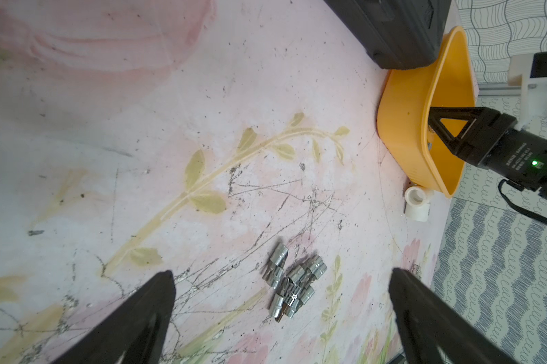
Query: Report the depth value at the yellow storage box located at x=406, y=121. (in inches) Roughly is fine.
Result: 11 in
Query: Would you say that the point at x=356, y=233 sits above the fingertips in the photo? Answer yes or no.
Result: yes
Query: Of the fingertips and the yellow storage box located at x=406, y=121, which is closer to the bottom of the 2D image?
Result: the fingertips
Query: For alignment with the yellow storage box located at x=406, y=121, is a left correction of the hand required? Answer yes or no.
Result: no
